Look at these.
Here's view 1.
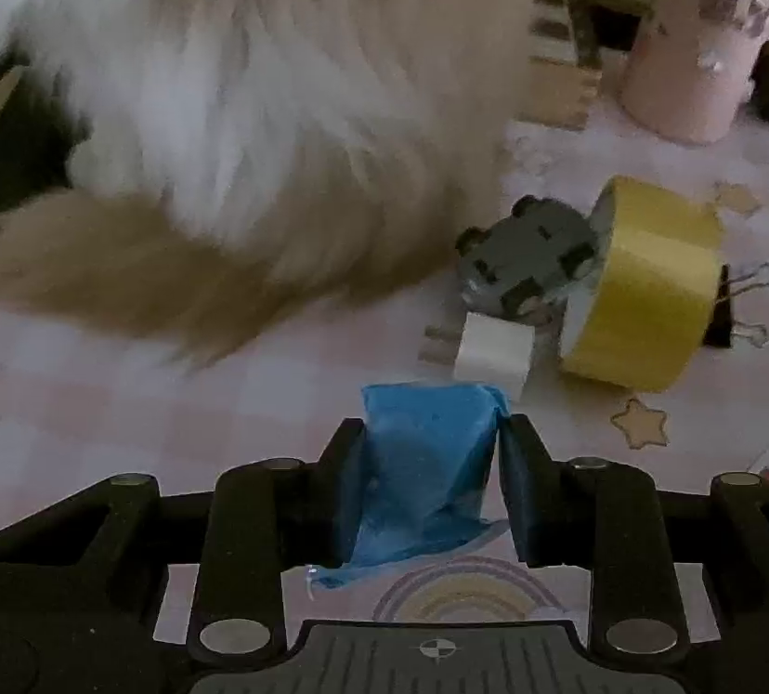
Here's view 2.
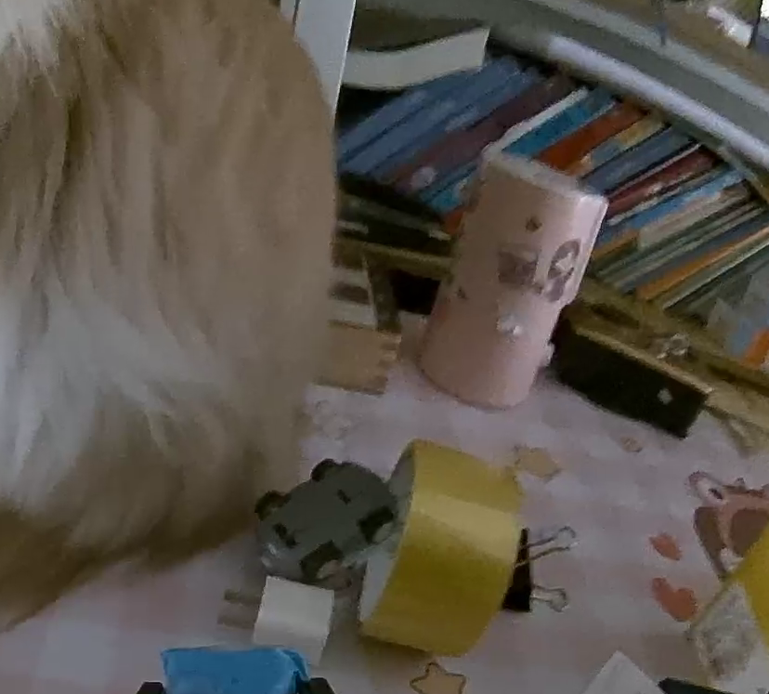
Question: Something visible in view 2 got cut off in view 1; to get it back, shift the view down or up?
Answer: Up.

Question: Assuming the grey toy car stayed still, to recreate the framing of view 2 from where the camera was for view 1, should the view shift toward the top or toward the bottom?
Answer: Toward the top.

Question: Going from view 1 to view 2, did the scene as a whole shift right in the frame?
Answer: No.

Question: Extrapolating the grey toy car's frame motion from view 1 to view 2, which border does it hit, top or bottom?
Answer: Bottom.

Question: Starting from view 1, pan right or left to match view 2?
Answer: Right.

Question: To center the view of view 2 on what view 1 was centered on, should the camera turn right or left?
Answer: Left.

